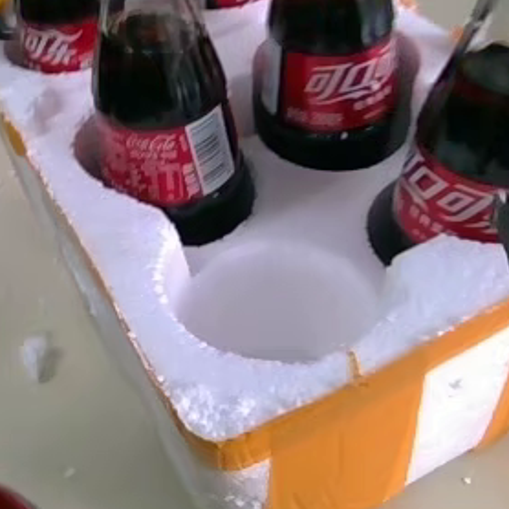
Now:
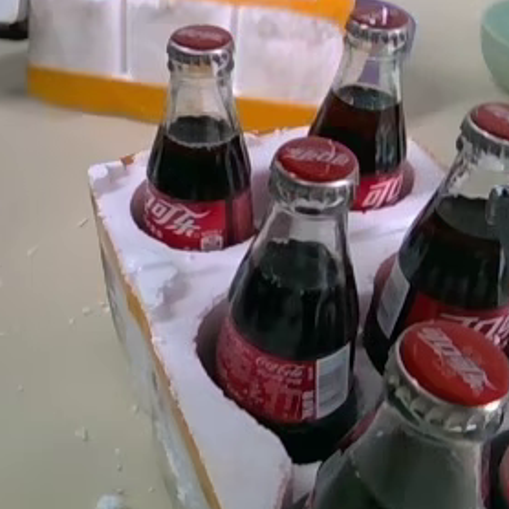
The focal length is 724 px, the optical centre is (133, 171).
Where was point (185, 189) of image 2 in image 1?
[51, 11]
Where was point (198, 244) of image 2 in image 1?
[76, 68]
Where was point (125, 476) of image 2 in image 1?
[49, 319]
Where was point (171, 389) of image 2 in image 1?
[50, 192]
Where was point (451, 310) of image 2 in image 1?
[323, 61]
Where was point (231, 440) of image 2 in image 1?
[111, 221]
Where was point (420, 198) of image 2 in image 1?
out of view
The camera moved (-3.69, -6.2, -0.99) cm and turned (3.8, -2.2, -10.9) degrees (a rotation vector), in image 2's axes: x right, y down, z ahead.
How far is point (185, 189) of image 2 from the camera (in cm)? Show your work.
In image 1: (51, 11)
Lens distortion: small
Without the rotation = (51, 11) rotated by (-3.8, 2.2, 10.9) degrees = (106, 51)
Shift in y = 51 - 189 = -138 px
Pixels from centre = 51 - 171 = -120 px
Depth = (focal length × move down - pixels from centre × move ahead) / shift = (724 × (-6.2) - (-120) × (-0.99)) / (-138) = (-4488.8 - 118.8) / (-138) = -4607.6 / (-138) = 33.4 cm
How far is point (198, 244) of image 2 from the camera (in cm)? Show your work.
In image 1: (76, 68)
Lens distortion: small
Without the rotation = (76, 68) rotated by (-3.8, 2.2, 10.9) degrees = (120, 110)
Shift in y = 110 - 244 = -134 px
Pixels from centre = 110 - 171 = -61 px
Depth = (focal length × move down - pixels from centre × move ahead) / shift = (724 × (-6.2) - (-61) × (-0.99)) / (-134) = (-4488.8 - 60.39) / (-134) = -4549.19 / (-134) = 33.9 cm
